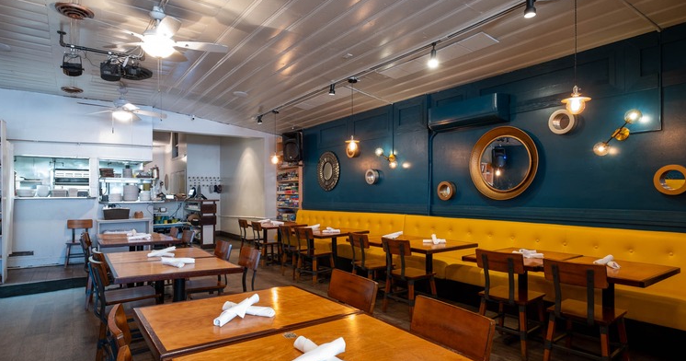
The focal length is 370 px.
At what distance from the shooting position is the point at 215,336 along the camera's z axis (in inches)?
62.3

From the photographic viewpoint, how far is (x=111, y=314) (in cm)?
163

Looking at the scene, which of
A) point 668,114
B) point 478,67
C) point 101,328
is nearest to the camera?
point 101,328

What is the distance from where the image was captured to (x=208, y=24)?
4.24 metres

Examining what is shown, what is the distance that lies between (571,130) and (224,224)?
10753 millimetres

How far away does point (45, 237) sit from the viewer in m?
7.51

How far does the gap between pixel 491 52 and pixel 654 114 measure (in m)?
1.77

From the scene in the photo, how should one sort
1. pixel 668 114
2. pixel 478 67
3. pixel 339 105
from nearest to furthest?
pixel 668 114 < pixel 478 67 < pixel 339 105

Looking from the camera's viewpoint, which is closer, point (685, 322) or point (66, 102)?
point (685, 322)

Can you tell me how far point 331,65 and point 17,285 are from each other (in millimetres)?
6250

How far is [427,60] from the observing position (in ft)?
15.8

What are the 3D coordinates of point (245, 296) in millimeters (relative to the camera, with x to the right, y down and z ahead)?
(-589, 697, 2184)

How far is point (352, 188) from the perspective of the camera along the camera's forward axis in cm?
784

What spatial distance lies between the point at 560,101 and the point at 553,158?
70 cm

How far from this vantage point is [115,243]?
15.8 feet

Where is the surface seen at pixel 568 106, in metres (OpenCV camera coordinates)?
(2.24, -0.73, 3.70)

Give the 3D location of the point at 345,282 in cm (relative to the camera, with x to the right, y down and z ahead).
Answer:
(1, 66, 237)

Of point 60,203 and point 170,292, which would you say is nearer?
point 170,292

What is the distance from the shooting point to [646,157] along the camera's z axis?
12.8ft

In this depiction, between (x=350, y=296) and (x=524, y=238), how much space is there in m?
3.31

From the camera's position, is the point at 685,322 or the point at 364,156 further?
the point at 364,156

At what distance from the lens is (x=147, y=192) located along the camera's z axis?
27.8ft

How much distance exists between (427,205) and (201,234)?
20.3 ft
